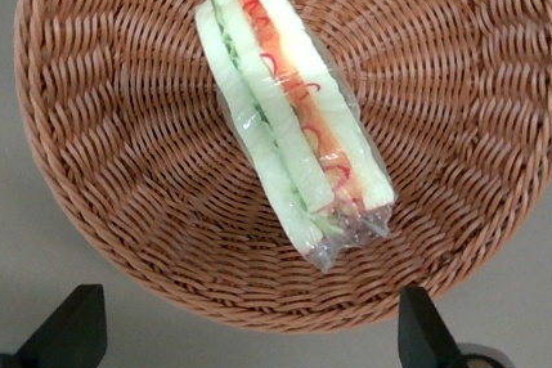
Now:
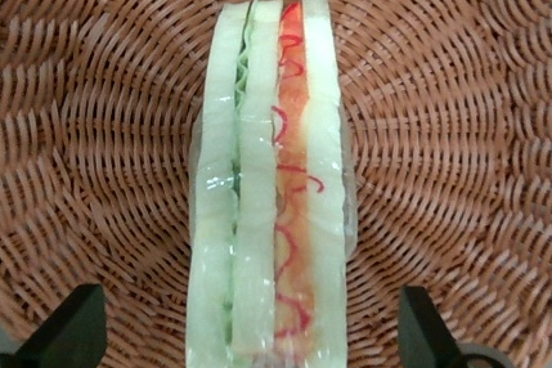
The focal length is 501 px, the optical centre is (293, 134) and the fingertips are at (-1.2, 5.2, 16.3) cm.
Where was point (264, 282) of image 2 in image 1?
[306, 160]
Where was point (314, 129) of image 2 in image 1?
[294, 51]
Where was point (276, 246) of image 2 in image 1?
[307, 139]
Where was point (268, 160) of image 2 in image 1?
[275, 90]
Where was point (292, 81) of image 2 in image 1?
[264, 30]
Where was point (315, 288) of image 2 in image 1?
[344, 148]
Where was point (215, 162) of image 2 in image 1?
[242, 111]
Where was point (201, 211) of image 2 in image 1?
[249, 145]
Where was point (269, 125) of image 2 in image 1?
[264, 67]
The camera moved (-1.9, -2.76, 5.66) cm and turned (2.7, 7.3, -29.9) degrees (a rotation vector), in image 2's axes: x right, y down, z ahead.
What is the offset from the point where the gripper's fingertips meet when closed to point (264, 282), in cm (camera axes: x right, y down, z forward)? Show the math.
In image 1: (306, 160)
Lens distortion: small
Corrected for the turn = (306, 160) rotated by (-2.7, -7.3, 29.9) degrees = (224, 170)
Disparity in y = 170 - 282 = -112 px
Pixels from centre = 170 - 134 = 36 px
Depth = (focal length · move down - pixels from centre · move ahead) / disparity = (501 · (-2.76) - 36 · 5.66) / (-112) = (-1382.76 - 203.76) / (-112) = -1586.52 / (-112) = 14.2 cm
Right of the camera = (x - centre x) · depth / focal length = (264 - 293) · 14.2 / 501 = -0.8 cm
Down from the camera = (y - centre y) · depth / focal length = (282 - 134) · 14.2 / 501 = 4.2 cm
From the fingertips = (right, down, depth) - fingertips = (-0.8, 4.2, 14.2) - (-1.2, 5.2, 16.3) = (0.4, -1.0, -2.1) cm
Between the fingers? maybe
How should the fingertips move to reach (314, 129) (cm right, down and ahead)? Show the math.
In image 1: (294, 51)
Lens distortion: small
Corrected for the turn = (294, 51) rotated by (-2.7, -7.3, 29.9) degrees = (268, 69)
Disparity in y = 69 - 129 = -60 px
Pixels from centre = 69 - 134 = -65 px
Depth = (focal length · move down - pixels from centre · move ahead) / disparity = (501 · (-2.76) - (-65) · 5.66) / (-60) = (-1382.76 - (-367.9)) / (-60) = -1014.86 / (-60) = 16.9 cm
Right of the camera = (x - centre x) · depth / focal length = (314 - 293) · 16.9 / 501 = 0.7 cm
Down from the camera = (y - centre y) · depth / focal length = (129 - 134) · 16.9 / 501 = -0.2 cm
From the fingertips = (right, down, depth) - fingertips = (0.7, -0.2, 16.9) - (-1.2, 5.2, 16.3) = (1.9, -5.4, 0.6) cm
Between the fingers? no
